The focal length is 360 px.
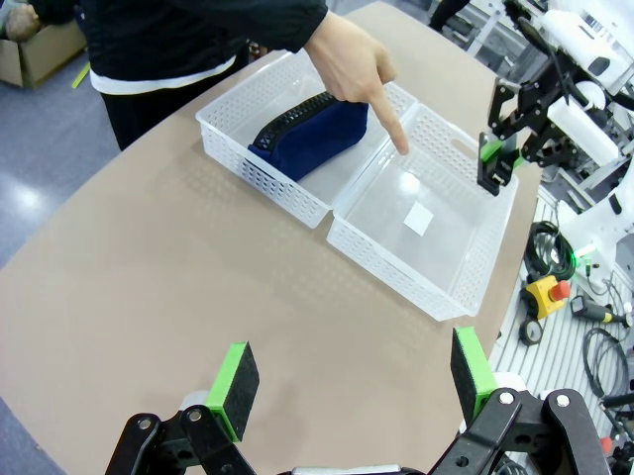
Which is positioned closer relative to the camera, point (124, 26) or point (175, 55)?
point (124, 26)

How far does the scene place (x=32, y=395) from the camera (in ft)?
0.957

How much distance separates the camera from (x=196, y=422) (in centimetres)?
8.8

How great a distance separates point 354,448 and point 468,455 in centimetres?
35.2

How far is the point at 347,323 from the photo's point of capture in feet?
1.424

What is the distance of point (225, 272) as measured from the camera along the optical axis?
1.387 ft

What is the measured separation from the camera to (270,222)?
0.467 meters

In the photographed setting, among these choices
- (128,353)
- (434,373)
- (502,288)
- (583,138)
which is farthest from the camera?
(502,288)

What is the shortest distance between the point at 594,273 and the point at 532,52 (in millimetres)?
1878

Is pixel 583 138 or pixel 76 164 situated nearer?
pixel 583 138

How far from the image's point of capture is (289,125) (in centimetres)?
42.3

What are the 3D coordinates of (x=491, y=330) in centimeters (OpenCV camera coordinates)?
(26.0, 13.0, 48.4)

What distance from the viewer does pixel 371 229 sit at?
501 millimetres

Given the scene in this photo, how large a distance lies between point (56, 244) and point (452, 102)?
2.525 ft

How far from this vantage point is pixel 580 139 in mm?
246

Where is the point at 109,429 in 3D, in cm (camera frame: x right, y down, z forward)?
(-22.6, 20.3, 30.7)

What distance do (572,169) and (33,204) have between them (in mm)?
3445

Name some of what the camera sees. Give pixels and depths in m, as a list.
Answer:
- pouch (315,132): 0.472 m
